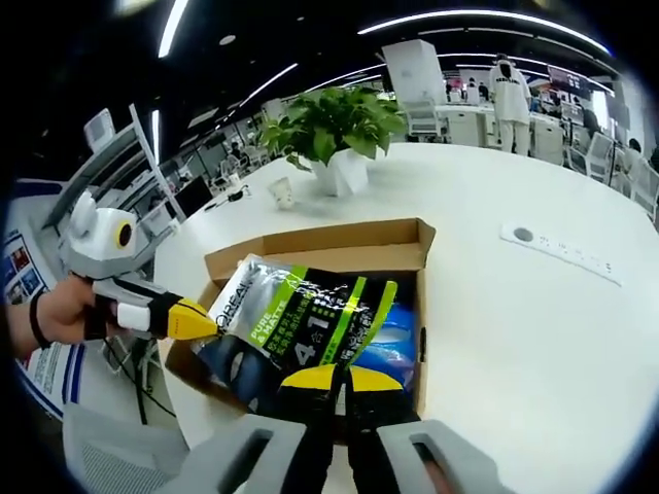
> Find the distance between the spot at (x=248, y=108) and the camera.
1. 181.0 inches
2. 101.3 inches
1. 181.0 inches
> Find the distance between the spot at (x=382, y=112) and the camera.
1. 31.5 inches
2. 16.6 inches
2. 16.6 inches
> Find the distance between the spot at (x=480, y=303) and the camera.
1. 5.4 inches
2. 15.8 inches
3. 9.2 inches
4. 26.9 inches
3. 9.2 inches
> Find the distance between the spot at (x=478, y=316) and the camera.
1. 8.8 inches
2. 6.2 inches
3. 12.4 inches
1. 8.8 inches
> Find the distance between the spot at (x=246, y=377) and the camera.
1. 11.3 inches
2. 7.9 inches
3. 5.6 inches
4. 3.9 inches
3. 5.6 inches
